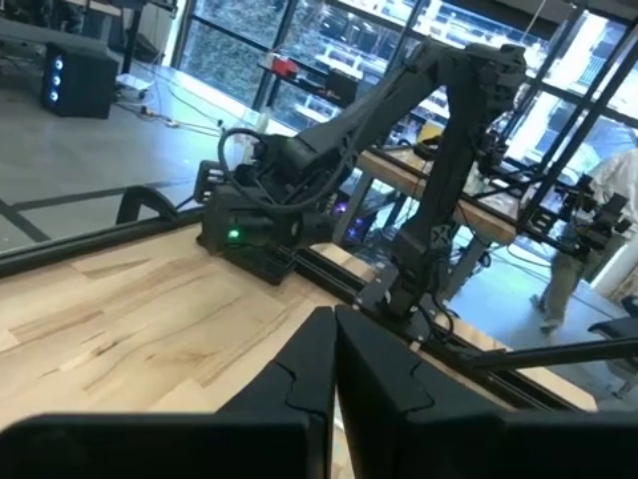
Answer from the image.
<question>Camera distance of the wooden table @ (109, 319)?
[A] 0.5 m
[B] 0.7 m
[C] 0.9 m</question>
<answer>A</answer>
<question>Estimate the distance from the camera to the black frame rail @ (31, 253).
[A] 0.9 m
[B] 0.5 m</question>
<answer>B</answer>
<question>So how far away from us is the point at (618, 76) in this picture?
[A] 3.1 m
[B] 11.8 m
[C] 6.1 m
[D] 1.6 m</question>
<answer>D</answer>
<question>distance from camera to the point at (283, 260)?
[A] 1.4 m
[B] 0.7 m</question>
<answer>B</answer>
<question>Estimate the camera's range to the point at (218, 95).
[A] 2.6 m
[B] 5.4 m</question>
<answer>B</answer>
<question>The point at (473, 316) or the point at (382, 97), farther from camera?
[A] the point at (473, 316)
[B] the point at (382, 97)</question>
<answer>A</answer>
